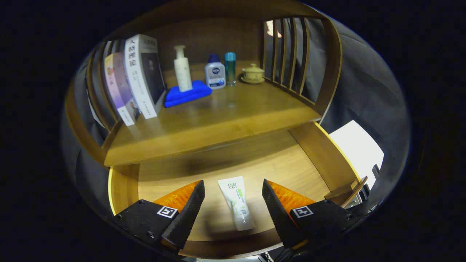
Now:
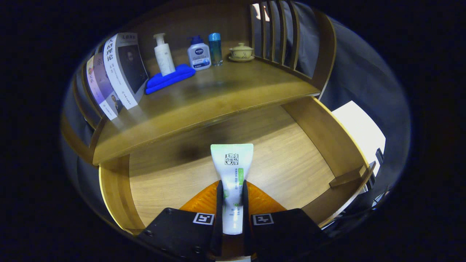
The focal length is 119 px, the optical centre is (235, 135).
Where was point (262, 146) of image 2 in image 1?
[267, 164]
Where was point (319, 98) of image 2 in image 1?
[319, 122]
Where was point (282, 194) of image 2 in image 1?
hidden
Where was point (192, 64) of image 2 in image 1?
[208, 83]
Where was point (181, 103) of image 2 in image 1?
[198, 122]
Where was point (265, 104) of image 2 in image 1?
[273, 129]
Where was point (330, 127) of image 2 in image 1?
[327, 149]
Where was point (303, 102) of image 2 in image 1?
[305, 127]
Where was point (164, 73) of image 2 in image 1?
[182, 88]
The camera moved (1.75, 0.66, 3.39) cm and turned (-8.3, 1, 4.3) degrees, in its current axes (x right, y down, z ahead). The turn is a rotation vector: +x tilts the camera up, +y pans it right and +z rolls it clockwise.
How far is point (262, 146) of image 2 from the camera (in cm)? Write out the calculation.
In image 1: (267, 164)
Lens distortion: too large to triangulate
Estimated depth: about 24.1 cm
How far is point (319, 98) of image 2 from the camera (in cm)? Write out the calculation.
In image 1: (319, 122)
Lens distortion: too large to triangulate
Estimated depth: about 21.1 cm
